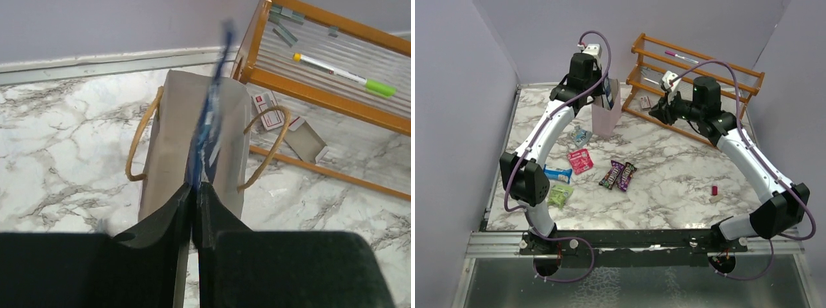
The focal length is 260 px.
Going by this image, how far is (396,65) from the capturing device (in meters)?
0.36

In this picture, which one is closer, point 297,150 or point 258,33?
point 258,33

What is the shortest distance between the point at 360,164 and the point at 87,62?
536 mm

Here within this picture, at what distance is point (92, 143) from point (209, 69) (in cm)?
24.8

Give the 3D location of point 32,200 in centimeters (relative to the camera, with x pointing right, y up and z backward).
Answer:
(-26.1, -7.0, -39.2)

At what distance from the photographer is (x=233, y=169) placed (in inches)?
10.01

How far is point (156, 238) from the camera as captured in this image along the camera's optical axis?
71mm

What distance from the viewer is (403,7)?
1.676 feet

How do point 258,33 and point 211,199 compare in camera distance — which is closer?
point 211,199

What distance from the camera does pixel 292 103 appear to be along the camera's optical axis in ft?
1.63

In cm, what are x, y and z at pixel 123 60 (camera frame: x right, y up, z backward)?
(-15.1, 17.0, -47.7)

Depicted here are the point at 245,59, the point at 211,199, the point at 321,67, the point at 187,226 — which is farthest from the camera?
the point at 321,67

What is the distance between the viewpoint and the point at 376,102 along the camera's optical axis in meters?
0.34

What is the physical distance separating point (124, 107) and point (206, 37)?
0.20 metres

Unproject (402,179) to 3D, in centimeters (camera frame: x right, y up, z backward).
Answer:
(37.7, -4.8, -48.9)

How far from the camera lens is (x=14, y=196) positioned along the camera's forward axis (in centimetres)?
39.0

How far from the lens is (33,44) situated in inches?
16.41

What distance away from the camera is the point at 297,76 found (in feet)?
1.08

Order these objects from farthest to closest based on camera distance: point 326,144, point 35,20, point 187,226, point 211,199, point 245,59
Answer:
point 326,144
point 35,20
point 245,59
point 211,199
point 187,226

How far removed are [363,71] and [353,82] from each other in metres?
0.03

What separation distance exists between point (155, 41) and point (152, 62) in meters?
0.04

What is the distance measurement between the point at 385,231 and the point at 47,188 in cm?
57.3

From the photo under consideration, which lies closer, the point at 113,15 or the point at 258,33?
the point at 258,33
